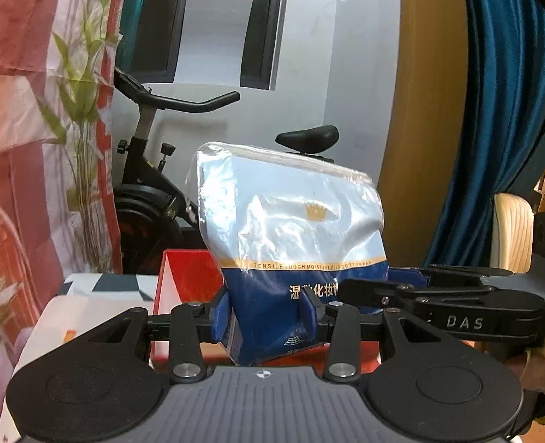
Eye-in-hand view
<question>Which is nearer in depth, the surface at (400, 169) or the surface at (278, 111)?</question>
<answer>surface at (400, 169)</answer>
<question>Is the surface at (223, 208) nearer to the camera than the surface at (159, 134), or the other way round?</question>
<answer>surface at (223, 208)</answer>
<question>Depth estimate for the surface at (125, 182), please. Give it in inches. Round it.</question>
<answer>32</answer>
